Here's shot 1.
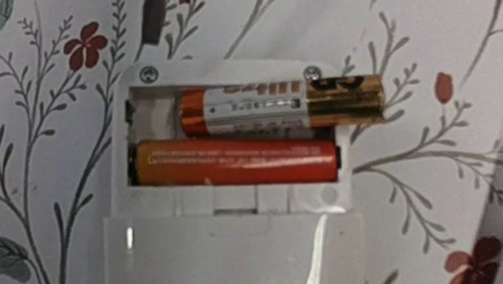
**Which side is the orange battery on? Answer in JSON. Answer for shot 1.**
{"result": "left"}

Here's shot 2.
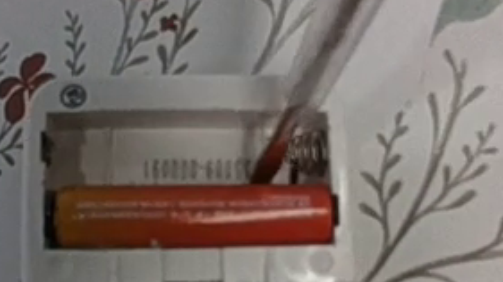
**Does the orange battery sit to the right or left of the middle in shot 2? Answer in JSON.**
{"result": "left"}

